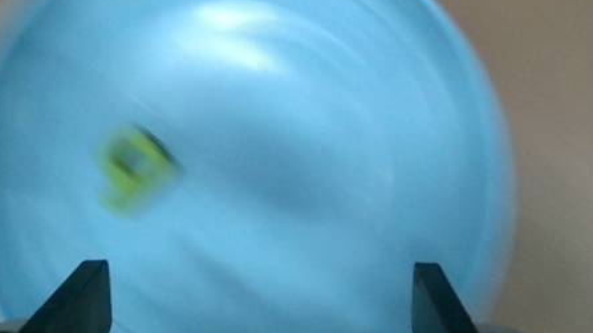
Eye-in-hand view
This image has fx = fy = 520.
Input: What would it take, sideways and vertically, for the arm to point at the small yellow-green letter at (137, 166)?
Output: 5.2 centimeters to the left, 3.1 centimeters up
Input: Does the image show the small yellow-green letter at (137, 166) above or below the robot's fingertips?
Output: above
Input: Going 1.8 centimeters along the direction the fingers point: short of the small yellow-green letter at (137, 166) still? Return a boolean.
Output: true
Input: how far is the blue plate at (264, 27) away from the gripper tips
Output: approx. 9.6 centimeters
